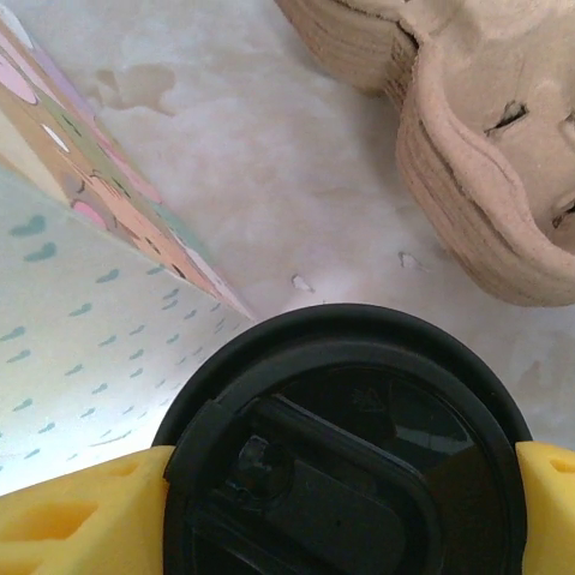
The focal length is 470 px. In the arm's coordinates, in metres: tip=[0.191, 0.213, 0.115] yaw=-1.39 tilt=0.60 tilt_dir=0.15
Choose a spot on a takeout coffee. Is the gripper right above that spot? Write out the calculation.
Takeout coffee: at (342, 419)
Spot straight below the gripper: (345, 470)
Offset right in the picture ≈ -0.001 m
Offset up in the picture ≈ 0.011 m
Picture right, in the arm's axes = (cos(yaw), sin(yaw)) = (cos(-1.39), sin(-1.39)) = (0.180, -0.984)
Picture up, in the arm's axes = (-sin(yaw), cos(yaw)) = (0.984, 0.180)
Move = offset right · picture right + offset up · picture up = -0.001 · (0.180, -0.984) + 0.011 · (0.984, 0.180) = (0.011, 0.003) m
New position = tip + move = (0.191, 0.213) + (0.011, 0.003) = (0.202, 0.216) m
Length of the move = √(0.011² + 0.003²) = 0.011 m
Lined up (within 0.02 m)? 0.011 < 0.02, so yes
